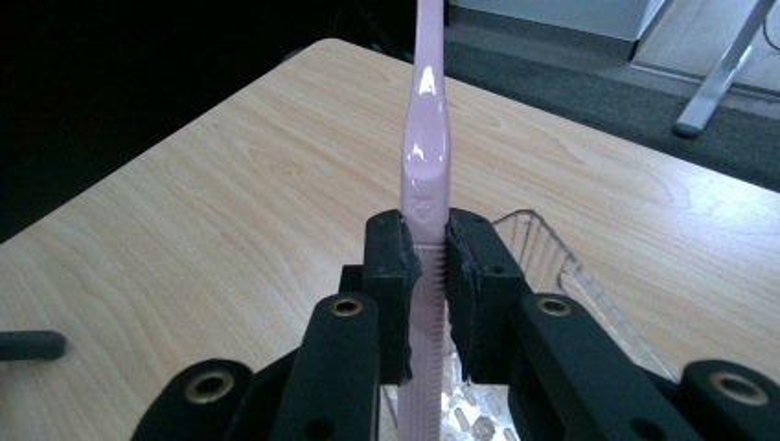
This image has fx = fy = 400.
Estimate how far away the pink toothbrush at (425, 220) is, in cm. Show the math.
Physical span: about 1.0 cm
Edges: (403, 219), (445, 221)
Apparent span = sqrt((445 - 403)^2 + (221 - 219)^2) = 42 px
Depth = focal length * physical span / apparent span = 400 * 1.0 / 42 = 9.5 cm
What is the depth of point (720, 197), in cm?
29.5
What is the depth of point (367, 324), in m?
0.067
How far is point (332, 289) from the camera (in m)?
0.296
